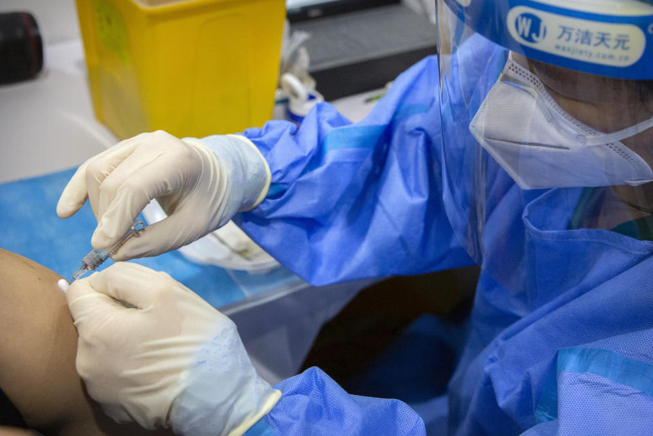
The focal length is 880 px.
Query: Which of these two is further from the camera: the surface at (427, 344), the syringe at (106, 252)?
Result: the surface at (427, 344)
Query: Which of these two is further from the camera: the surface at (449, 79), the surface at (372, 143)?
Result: the surface at (372, 143)
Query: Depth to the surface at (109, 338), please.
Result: 74.9 cm
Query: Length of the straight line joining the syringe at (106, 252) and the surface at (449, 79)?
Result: 35.6 cm
